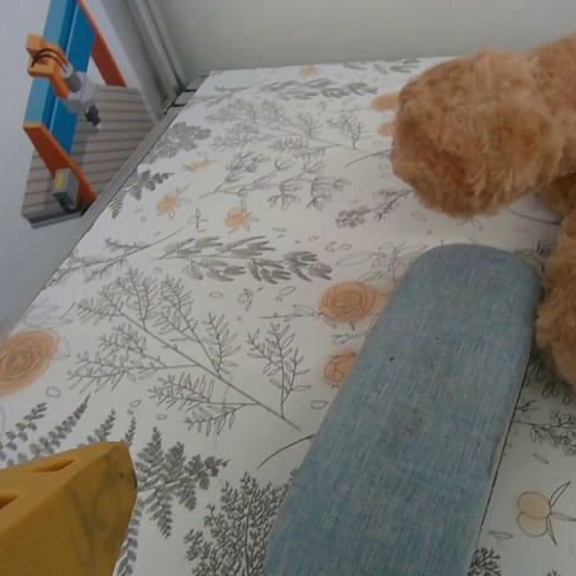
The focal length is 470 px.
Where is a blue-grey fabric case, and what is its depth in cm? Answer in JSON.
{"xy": [419, 396], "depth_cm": 16.1}
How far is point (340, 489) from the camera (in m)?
0.148
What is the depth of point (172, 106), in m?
0.469
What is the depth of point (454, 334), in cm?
17.6
